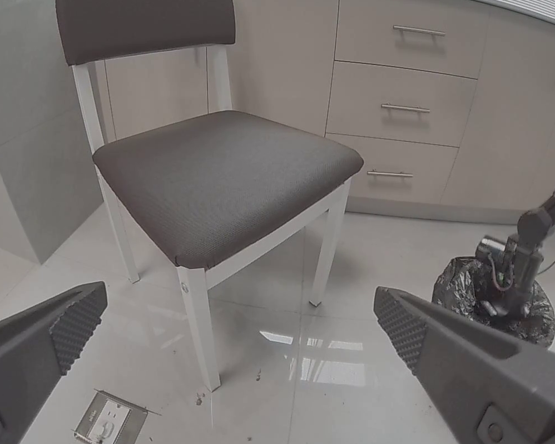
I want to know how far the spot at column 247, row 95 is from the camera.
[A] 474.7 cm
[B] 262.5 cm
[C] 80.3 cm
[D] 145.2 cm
C
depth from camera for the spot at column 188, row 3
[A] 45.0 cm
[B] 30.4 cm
A
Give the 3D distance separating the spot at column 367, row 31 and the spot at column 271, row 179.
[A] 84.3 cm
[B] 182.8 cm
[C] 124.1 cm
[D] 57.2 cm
D
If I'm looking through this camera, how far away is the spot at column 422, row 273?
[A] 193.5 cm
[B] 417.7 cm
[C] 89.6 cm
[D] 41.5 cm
C
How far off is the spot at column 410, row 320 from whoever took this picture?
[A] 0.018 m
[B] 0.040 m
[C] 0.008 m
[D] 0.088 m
D
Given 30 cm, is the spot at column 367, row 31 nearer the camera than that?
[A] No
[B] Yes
A
